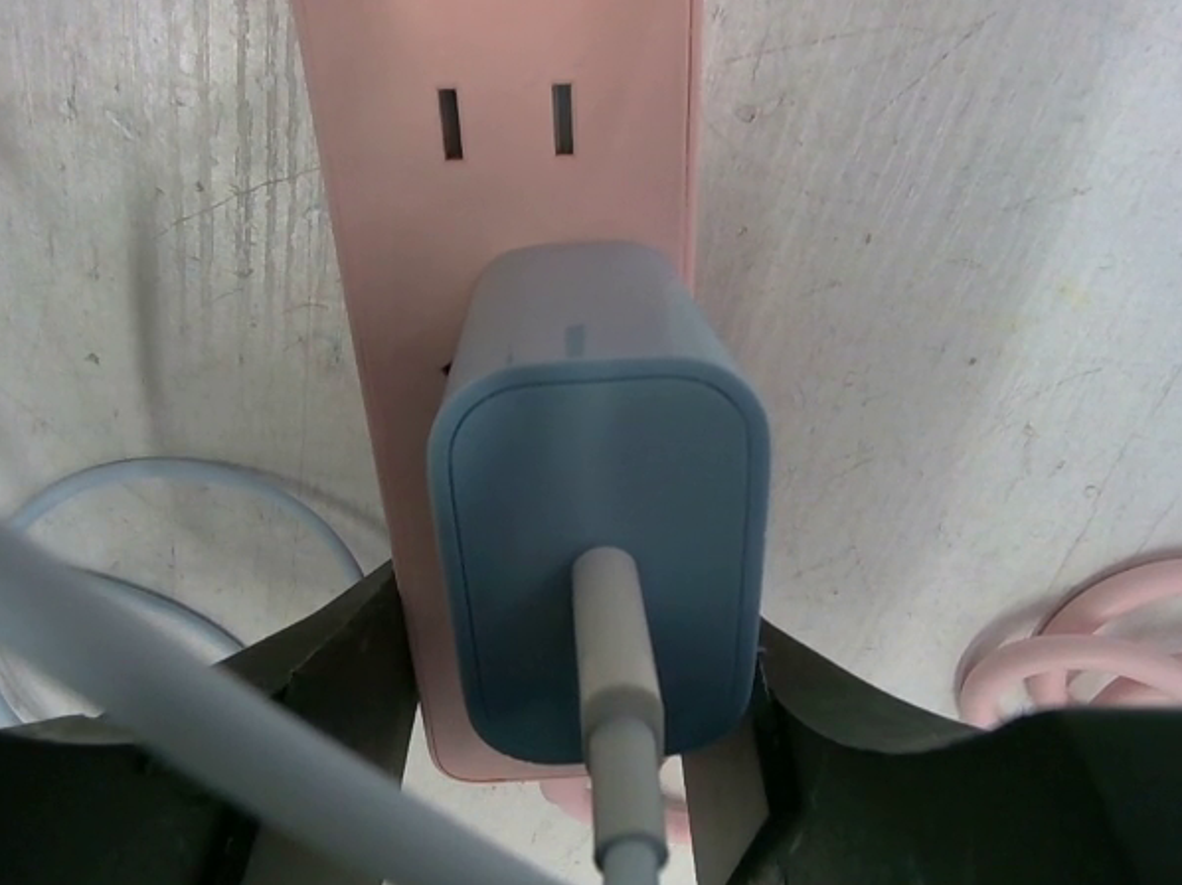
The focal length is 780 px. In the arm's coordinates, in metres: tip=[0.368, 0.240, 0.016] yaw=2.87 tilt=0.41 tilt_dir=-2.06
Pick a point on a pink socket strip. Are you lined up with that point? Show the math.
Pink socket strip: pixel (1159, 678)
Spot straight below the gripper: (548, 561)
Error right in the picture ≈ 0.123 m
Error up in the picture ≈ -0.022 m
Picture right, in the arm's axes = (cos(yaw), sin(yaw)) = (cos(2.87), sin(2.87)) = (-0.963, 0.268)
Picture up, in the arm's axes = (-sin(yaw), cos(yaw)) = (-0.268, -0.963)
Move = error right * picture right + error up * picture up = 0.123 * (-0.963, 0.268) + (-0.022) * (-0.268, -0.963) = (-0.113, 0.054) m
Goal = tip + move = (0.368, 0.240) + (-0.113, 0.054) = (0.255, 0.294) m
Distance to move = sqrt((-0.113)^2 + 0.054^2) = 0.125 m
Lined up (within 0.02 m)? 0.125 >= 0.02, so no
